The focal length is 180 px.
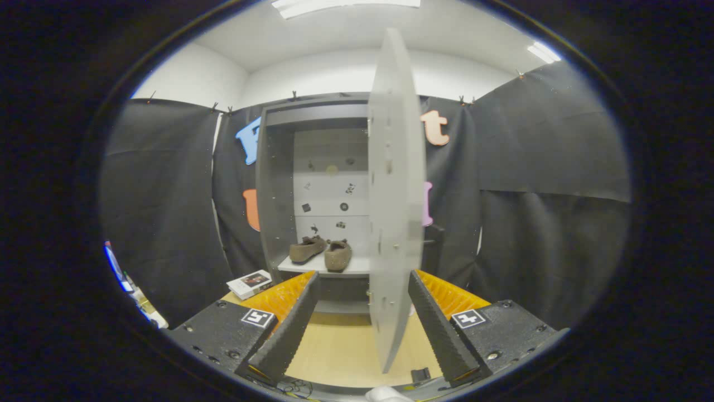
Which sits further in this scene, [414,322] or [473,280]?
[473,280]

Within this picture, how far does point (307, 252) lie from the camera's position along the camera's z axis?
23.71 inches

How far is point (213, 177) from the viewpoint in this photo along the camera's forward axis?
3.208 ft

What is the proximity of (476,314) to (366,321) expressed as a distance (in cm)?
75.4

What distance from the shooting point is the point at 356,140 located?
28.24 inches

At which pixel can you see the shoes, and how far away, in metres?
[338,258], 0.541 metres

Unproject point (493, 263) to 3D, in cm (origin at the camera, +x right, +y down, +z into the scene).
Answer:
(85.5, 41.3, 92.6)

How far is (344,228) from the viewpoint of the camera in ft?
2.479

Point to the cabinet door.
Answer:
(395, 201)

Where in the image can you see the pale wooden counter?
[340,349]

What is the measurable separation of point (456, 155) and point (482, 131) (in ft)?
0.984

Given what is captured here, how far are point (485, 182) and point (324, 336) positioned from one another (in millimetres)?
1324

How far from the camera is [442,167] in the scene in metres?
1.042

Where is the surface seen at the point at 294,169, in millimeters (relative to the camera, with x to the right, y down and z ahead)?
(-295, -189, 724)

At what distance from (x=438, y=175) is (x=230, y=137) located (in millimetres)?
1526

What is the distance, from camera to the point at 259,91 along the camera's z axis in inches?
41.46

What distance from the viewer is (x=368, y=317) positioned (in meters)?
0.670

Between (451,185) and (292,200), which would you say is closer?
(292,200)

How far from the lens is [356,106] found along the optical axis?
1.578 ft

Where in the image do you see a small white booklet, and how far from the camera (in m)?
(250, 283), 0.709 m

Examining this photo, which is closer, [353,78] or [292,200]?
[292,200]

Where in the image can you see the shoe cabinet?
(276, 184)
